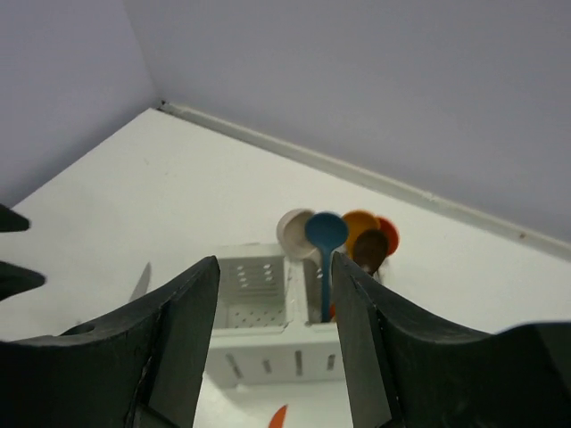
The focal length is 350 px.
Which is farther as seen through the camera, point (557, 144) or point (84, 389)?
point (557, 144)

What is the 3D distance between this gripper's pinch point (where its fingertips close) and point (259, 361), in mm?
211

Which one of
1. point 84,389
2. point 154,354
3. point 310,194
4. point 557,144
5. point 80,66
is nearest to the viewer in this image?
point 84,389

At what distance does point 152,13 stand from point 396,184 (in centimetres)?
54.9

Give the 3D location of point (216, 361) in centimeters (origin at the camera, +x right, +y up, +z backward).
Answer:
(-6.5, -13.3, -32.2)

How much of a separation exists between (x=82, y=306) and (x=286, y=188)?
343 millimetres

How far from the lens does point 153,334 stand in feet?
0.25

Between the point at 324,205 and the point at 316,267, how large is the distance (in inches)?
8.57

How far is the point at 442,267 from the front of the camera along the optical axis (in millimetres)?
483

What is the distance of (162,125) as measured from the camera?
0.72 metres

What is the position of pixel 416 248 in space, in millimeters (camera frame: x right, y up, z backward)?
(185, -46, -505)

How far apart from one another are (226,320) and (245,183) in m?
0.27

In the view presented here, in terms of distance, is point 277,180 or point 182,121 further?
point 182,121

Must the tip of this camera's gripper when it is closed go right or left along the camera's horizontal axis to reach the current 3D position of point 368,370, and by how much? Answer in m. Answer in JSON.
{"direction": "right", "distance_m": 0.024}

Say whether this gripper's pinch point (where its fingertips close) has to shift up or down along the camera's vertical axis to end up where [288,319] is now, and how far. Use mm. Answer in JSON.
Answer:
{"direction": "down", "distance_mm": 71}

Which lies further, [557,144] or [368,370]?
[557,144]

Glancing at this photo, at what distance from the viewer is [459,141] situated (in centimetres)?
49.4

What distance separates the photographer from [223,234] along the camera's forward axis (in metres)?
0.54

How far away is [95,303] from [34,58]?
0.41 m

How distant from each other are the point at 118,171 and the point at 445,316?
1.903 feet

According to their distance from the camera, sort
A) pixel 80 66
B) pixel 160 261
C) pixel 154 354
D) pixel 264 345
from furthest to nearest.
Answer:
pixel 80 66
pixel 160 261
pixel 264 345
pixel 154 354

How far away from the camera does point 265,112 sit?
2.213ft

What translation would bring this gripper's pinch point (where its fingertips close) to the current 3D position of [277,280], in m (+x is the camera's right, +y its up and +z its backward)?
(-0.006, -0.050, -0.236)

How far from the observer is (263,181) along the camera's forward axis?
1.980ft

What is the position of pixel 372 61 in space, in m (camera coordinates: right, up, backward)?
(0.117, 0.212, -0.482)

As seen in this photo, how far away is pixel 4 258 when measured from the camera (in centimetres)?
52.4

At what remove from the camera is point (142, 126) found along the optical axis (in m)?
0.72
